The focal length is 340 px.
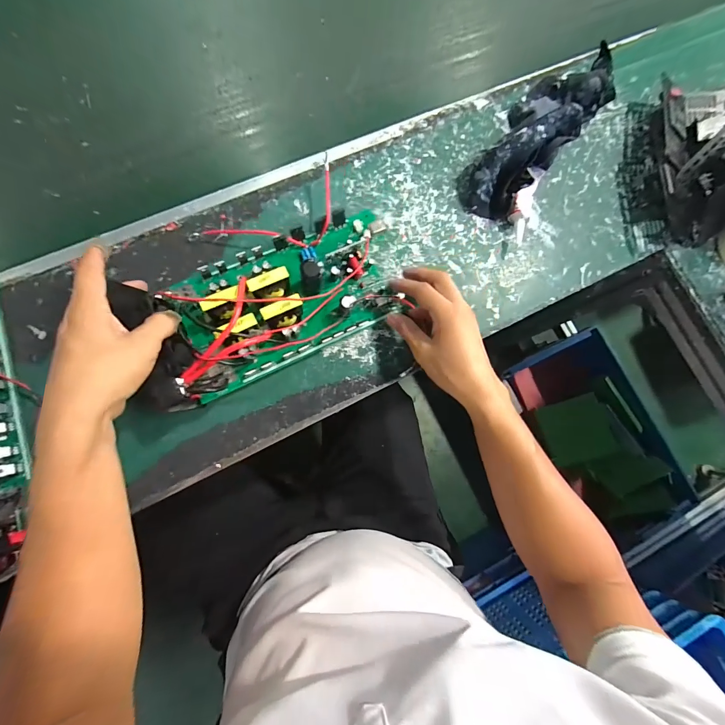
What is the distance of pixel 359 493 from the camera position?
50.9cm

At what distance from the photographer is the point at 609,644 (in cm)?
24.8

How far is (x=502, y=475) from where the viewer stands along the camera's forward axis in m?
0.348

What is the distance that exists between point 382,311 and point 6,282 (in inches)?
15.74

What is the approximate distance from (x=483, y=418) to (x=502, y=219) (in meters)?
0.255

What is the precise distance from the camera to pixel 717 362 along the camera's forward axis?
444 mm

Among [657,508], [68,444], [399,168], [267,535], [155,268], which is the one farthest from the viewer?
[657,508]

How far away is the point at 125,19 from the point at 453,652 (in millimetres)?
895

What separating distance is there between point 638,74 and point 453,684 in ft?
2.376

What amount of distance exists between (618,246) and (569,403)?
0.650 metres

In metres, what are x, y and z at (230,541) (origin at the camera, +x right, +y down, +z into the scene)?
(-0.201, 0.274, 0.521)

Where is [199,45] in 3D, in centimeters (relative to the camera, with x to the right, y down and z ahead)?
(-29.9, -58.0, 62.3)

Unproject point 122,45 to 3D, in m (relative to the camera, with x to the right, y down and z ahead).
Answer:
(-0.380, -0.501, 0.540)

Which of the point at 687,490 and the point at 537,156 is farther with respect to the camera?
the point at 687,490

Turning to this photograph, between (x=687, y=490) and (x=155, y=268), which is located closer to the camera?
(x=155, y=268)

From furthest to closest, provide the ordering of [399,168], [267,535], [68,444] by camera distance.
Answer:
[267,535], [399,168], [68,444]

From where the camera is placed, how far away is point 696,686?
211 mm

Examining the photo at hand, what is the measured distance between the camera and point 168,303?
1.131ft

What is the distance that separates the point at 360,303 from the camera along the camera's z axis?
390 millimetres

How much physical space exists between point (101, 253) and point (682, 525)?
145.5 cm

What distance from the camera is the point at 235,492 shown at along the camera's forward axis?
543 mm

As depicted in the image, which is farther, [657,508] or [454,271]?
[657,508]

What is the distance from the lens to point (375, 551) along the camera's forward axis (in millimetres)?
390
